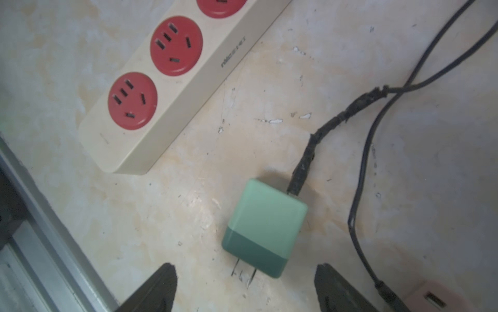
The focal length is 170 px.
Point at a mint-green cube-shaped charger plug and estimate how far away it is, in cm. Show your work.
Pixel: (265, 223)
Endpoints: (248, 263), (281, 191)
Span in pixels = √((281 - 248)² + (263 - 191)²) = 79 px
Physical span ≈ 4.4 cm
Depth = focal length × physical span / span in pixels = 170 × 4.4 / 79 = 9.5 cm
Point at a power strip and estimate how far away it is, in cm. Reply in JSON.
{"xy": [135, 120], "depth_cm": 11.7}
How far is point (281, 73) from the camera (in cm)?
13.0
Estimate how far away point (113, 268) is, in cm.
14.8
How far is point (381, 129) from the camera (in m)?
0.12
